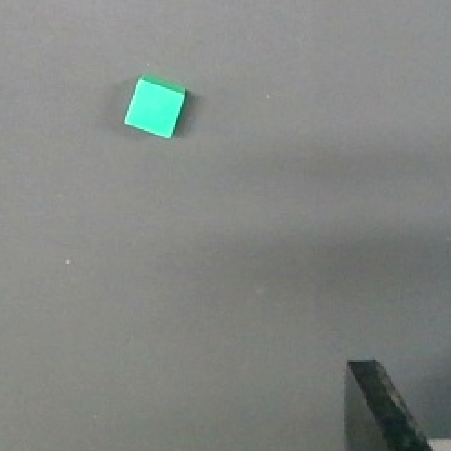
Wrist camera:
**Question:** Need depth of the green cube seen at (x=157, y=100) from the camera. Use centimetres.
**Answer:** That's 54.4 centimetres.

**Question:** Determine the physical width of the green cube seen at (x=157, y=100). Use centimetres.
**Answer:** Just about 3.7 centimetres.

